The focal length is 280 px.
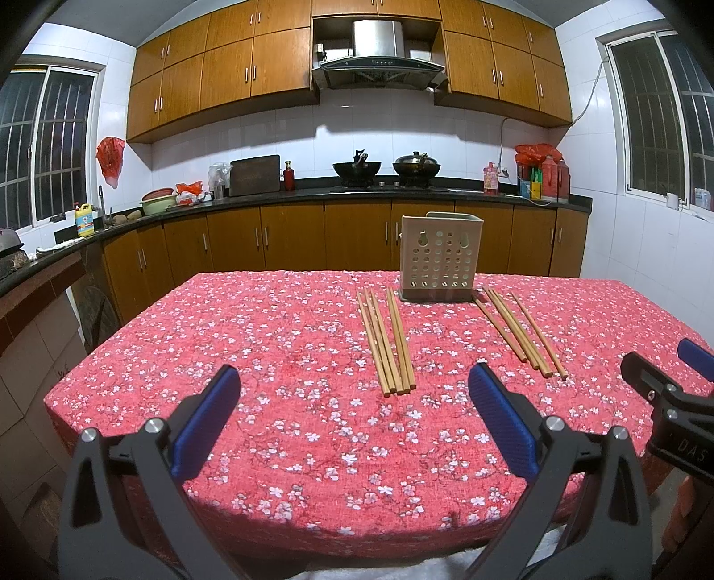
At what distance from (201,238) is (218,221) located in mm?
172

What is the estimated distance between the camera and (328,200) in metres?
1.458

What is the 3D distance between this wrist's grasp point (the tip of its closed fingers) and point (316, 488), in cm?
11.6

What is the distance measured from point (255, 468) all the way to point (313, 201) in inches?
56.84

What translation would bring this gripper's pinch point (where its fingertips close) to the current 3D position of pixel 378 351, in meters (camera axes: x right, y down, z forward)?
(0.027, 0.037, 0.191)

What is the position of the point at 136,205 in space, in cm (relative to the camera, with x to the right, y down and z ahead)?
(-188.8, -74.3, 170.8)

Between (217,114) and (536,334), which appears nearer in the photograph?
(536,334)

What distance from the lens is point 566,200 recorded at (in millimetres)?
1597

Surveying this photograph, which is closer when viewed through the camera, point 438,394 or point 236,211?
point 438,394

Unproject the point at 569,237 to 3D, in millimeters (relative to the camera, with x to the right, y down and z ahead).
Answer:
(1530, -385, 1496)

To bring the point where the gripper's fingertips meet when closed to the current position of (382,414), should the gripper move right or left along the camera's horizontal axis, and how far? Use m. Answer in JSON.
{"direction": "right", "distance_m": 0.024}

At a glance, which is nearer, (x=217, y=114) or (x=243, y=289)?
(x=243, y=289)

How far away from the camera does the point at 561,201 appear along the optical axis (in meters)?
1.527

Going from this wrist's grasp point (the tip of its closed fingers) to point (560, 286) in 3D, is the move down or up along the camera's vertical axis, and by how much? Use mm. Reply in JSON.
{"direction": "up", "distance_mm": 47}

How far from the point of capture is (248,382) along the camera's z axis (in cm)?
26.8

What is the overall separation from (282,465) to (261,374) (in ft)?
0.405

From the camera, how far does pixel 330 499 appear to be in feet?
0.496

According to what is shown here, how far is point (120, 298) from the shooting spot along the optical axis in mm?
1116

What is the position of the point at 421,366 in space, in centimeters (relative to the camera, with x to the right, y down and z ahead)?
(7.4, 8.4, 29.5)

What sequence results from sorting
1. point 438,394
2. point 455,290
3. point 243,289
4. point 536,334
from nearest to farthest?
point 438,394, point 536,334, point 455,290, point 243,289

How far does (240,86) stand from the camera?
1325mm

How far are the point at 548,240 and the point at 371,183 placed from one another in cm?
127.3

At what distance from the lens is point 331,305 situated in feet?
1.467

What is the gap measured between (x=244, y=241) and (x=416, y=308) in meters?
1.389

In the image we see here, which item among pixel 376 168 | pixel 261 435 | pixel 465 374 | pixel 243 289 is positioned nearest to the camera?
pixel 261 435

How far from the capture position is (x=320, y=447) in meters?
0.196

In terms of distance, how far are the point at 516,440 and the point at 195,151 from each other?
254.8 centimetres
